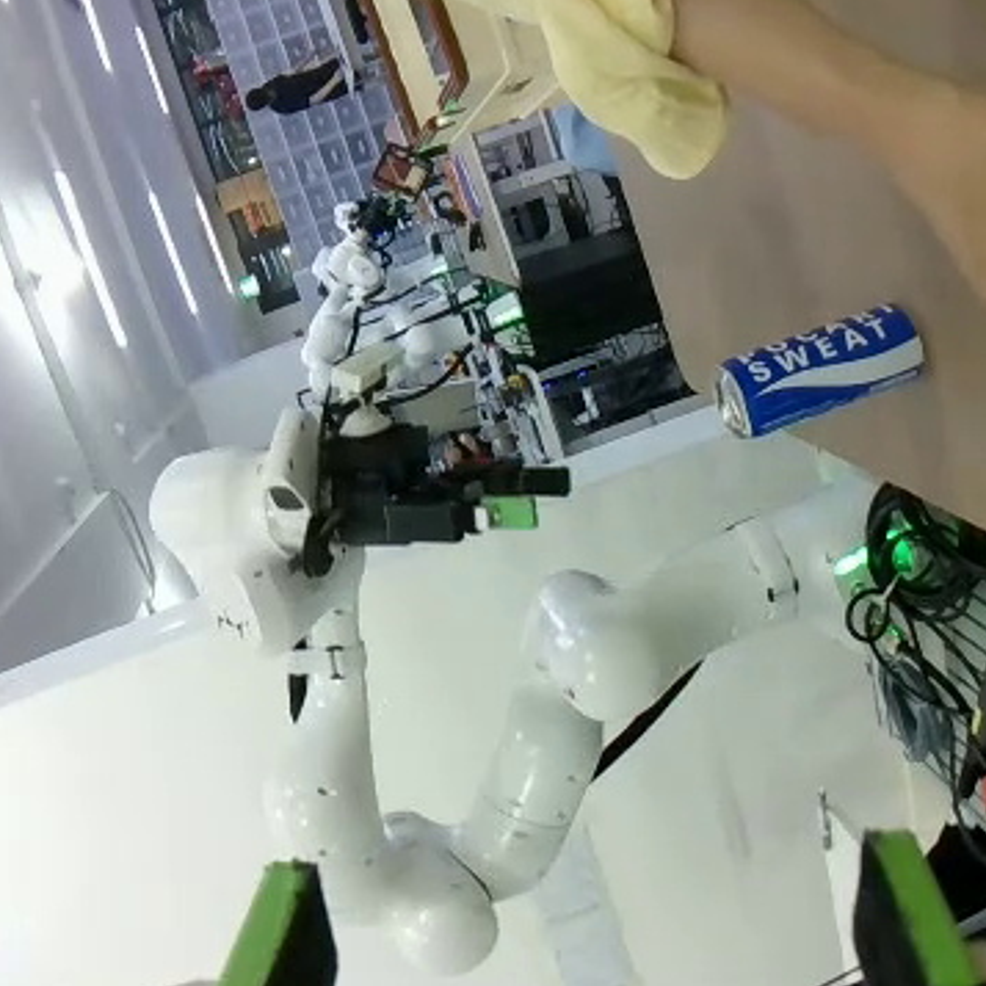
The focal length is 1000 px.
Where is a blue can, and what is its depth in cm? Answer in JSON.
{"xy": [852, 357], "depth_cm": 59.5}
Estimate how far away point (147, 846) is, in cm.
207.2
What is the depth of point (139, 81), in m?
5.921
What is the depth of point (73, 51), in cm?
486.6
